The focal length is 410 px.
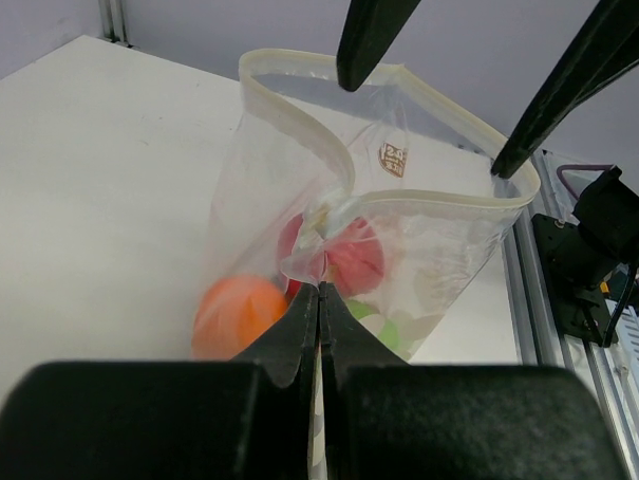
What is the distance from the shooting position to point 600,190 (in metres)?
0.430

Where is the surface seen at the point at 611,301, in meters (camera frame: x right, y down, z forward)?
(0.364, 0.077, 0.501)

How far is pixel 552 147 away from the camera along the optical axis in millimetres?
734

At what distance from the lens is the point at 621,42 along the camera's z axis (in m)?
0.085

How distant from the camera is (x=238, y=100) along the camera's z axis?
2.112 feet

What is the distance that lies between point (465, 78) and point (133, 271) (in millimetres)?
590

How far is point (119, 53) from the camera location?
2.187ft

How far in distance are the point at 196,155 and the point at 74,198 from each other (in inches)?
5.98

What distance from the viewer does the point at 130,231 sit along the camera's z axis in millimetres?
429

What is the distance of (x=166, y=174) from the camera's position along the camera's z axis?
0.497 meters

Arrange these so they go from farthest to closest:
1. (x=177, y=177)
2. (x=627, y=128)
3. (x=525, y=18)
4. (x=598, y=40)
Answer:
(x=627, y=128) > (x=525, y=18) > (x=177, y=177) > (x=598, y=40)

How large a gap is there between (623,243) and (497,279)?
0.434 feet

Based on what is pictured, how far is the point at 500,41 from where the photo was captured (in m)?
0.631

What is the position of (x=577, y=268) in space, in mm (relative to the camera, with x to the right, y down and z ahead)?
(308, 33, 482)

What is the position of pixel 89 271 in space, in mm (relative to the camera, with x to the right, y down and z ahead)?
(-215, 29, 387)

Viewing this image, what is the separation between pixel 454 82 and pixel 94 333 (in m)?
0.639

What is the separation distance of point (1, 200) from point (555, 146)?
0.823 metres

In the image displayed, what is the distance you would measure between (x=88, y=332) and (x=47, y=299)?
5.1cm

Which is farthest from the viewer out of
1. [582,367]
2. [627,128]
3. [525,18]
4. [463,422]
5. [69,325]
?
[627,128]

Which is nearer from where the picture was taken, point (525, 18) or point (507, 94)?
point (525, 18)

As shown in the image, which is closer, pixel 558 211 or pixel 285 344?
pixel 285 344

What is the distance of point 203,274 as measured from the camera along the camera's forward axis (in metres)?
0.408

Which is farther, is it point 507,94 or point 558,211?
point 507,94
